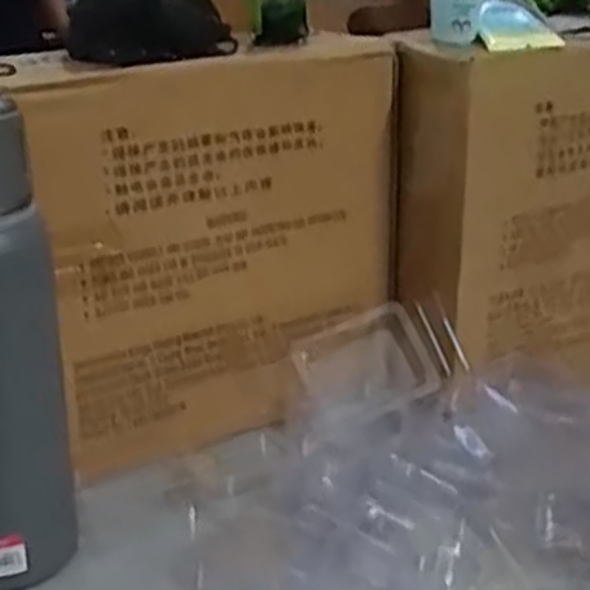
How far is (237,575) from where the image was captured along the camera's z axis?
0.571 m

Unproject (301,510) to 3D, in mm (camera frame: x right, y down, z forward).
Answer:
(5, 135, 610)

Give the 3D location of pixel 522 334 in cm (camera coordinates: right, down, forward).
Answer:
(18.0, 3.1, 75.5)

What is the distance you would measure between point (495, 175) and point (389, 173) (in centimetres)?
8.2

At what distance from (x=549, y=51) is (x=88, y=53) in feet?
1.042

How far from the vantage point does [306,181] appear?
68.3cm

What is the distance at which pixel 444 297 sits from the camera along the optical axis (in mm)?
723

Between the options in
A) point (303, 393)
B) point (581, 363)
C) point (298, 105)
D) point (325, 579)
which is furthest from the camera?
point (581, 363)

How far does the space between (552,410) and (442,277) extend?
0.423ft

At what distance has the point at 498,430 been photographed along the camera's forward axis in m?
0.766

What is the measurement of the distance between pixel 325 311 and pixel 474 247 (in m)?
0.124

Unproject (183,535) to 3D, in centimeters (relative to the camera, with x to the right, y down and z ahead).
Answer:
(-7.0, 15.0, 61.1)

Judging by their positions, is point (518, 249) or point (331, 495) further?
point (518, 249)

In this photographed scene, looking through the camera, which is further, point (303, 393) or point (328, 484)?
point (303, 393)

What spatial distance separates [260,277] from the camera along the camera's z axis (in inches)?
27.47

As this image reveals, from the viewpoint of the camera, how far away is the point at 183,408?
2.264 ft

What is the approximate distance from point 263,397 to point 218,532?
0.125 meters

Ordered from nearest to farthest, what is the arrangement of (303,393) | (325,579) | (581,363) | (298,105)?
(325,579), (298,105), (303,393), (581,363)

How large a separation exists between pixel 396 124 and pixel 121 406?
28.6 cm

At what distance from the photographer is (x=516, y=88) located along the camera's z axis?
2.192ft

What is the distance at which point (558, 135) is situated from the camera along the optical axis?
27.58 inches

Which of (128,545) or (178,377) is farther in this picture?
(178,377)

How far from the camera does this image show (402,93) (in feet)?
2.316
